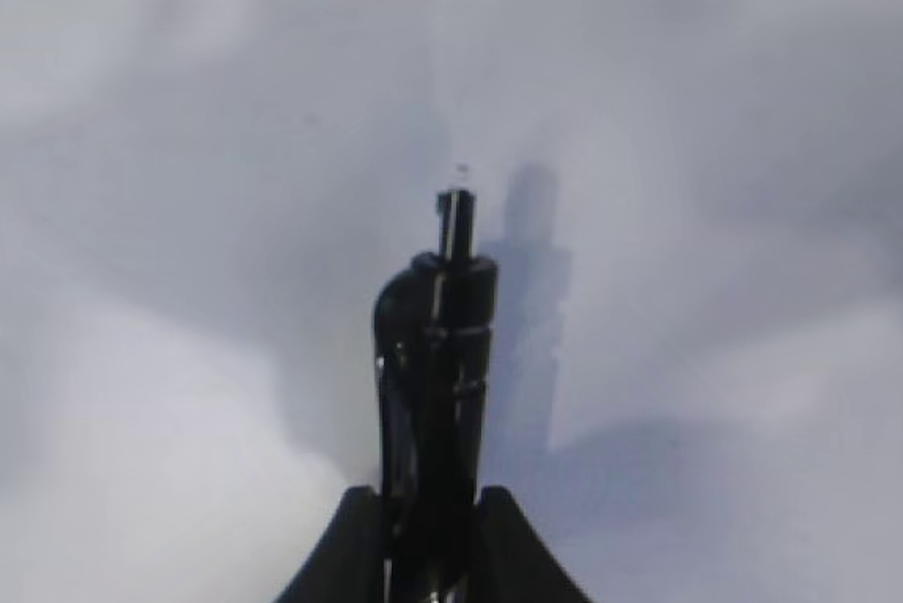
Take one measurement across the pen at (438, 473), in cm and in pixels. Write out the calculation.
Actual span ≈ 1.3 cm
Edges: (381, 467), (476, 477)
Span in the image = √((476 − 381)² + (477 − 467)²) = 96 px
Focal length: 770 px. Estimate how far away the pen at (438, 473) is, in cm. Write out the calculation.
Depth = focal length × actual span / span in the image = 770 × 1.3 / 96 = 10.4 cm
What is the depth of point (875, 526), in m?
0.128
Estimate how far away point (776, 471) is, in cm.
12.5
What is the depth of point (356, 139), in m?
0.109
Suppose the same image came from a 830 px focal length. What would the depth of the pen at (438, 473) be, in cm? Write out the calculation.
Depth = focal length × actual span / span in the image = 830 × 1.3 / 96 = 11.2 cm
